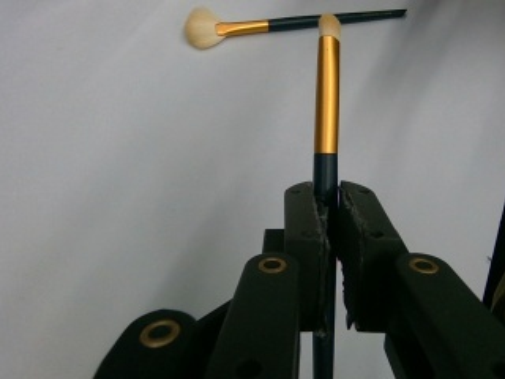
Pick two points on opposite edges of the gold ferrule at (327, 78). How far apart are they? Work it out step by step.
True size ≈ 3.0 cm
Edges: (325, 152), (329, 35)
Size in pixels = √((329 - 325)² + (152 - 35)²) = 117 px
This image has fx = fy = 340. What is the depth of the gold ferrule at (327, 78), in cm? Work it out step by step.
Depth = focal length · true size / size in pixels = 340 · 3.0 / 117 = 8.7 cm
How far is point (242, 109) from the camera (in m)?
0.22
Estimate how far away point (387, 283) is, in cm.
7.5
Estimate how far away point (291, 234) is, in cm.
7.5
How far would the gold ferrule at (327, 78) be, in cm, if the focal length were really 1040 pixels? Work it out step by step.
Depth = focal length · true size / size in pixels = 1040 · 3.0 / 117 = 26.7 cm
